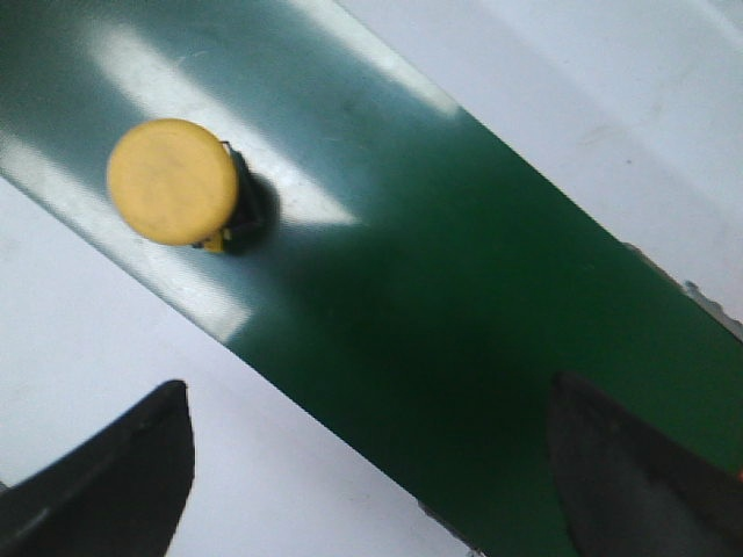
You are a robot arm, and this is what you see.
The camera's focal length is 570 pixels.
### Do you know how wide the yellow cap at pixel (171, 171) is? Reply in plain English.
Approximately 3.7 centimeters.

### Find the distance between the yellow cap at pixel (171, 171) and the camera. Reply in plain English.
About 17.0 centimeters from the camera.

